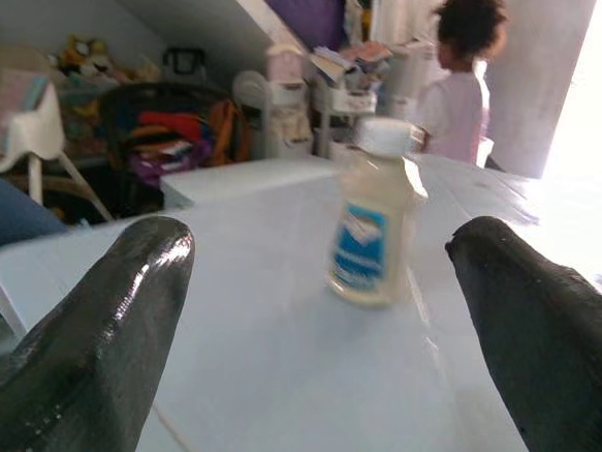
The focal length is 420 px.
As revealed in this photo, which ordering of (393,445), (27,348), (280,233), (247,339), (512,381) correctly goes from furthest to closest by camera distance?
1. (280,233)
2. (247,339)
3. (393,445)
4. (512,381)
5. (27,348)

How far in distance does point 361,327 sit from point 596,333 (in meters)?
0.232

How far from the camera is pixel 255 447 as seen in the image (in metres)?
0.197

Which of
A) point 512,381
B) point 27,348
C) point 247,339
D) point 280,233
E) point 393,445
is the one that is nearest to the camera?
point 27,348

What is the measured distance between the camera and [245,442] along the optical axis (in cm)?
20.0

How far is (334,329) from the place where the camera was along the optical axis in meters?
0.286

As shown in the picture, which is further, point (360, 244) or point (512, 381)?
point (360, 244)

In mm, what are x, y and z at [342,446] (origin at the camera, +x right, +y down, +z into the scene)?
(20, 105, 201)

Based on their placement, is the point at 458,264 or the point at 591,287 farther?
the point at 458,264

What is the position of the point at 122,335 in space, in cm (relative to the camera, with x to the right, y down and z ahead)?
(-2.8, 1.7, 6.5)

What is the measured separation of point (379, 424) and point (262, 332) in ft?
0.312

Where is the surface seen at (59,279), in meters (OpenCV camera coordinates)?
(-0.184, 0.041, 0.313)

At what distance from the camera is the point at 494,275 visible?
88 mm

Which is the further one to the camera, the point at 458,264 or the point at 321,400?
the point at 321,400

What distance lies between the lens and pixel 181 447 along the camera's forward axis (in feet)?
0.637

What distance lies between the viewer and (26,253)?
344mm

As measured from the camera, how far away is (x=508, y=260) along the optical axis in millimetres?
83

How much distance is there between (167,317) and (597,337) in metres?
0.075

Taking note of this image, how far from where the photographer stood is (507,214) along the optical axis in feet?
1.754

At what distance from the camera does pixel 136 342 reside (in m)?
0.070

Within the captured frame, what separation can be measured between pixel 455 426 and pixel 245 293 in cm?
16.5

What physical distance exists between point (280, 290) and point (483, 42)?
1109mm
